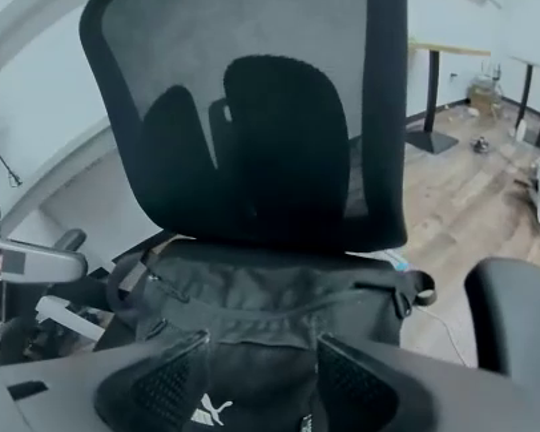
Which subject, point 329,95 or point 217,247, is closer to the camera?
point 329,95

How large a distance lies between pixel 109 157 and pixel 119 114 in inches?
29.50

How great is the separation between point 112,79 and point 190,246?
330 mm

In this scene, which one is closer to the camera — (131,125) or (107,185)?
(131,125)

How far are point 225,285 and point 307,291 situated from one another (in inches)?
5.09

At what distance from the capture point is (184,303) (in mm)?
283

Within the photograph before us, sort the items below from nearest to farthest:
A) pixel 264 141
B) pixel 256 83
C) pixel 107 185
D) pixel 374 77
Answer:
pixel 374 77 < pixel 256 83 < pixel 264 141 < pixel 107 185

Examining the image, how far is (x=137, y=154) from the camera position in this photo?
0.296 meters

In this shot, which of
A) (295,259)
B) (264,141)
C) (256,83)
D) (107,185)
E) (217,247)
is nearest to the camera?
(256,83)

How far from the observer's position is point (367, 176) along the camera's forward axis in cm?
23.0

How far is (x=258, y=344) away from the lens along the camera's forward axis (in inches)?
9.12

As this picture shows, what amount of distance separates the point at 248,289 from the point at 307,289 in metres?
0.091

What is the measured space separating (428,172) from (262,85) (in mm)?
1273

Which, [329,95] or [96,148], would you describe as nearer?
[329,95]

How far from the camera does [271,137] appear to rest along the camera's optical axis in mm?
237

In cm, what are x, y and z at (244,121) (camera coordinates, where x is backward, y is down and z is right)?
(-23.4, -11.5, -3.0)

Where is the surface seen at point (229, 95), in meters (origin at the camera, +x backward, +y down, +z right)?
(-0.220, -0.144, -0.046)

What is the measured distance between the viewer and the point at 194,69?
0.212m

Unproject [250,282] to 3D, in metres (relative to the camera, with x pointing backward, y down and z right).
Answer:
(-0.299, 0.103, -0.030)

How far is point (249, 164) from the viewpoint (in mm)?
265

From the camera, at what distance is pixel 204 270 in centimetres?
32.3

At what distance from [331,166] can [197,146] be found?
0.595 ft

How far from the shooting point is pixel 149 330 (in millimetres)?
252
